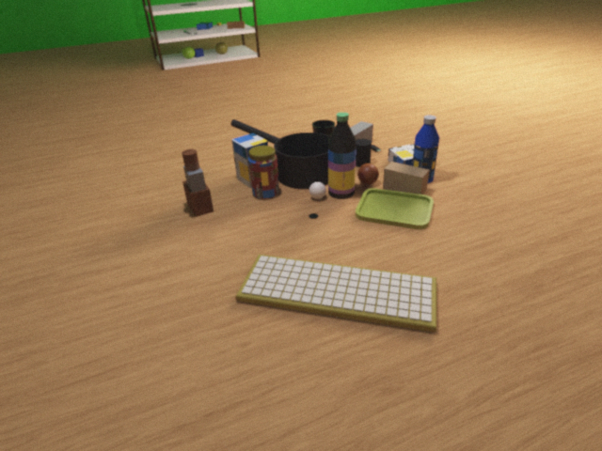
Between the surface at <600, 381> and the block @ <198, 200>, how much farther out is the latter? Answer in a sentence.
The gap is 40.6 centimeters.
Can you tell how far the tray @ <395, 209> is from the camera? Tell me briefly.
Roughly 103.2 centimeters from the viewpoint.
Which one is deeper in the image, the surface at <199, 284> or the bottle @ <341, 159>? Answer in a sentence.
The bottle @ <341, 159> is farther.
Checking: how far is the surface at <273, 140> from my camera right now? Tell me briefly.
Approximately 119.4 centimeters.
I want to know how far the surface at <275, 124> is from the camera. Answer in a sentence.
That's 155.3 centimeters.
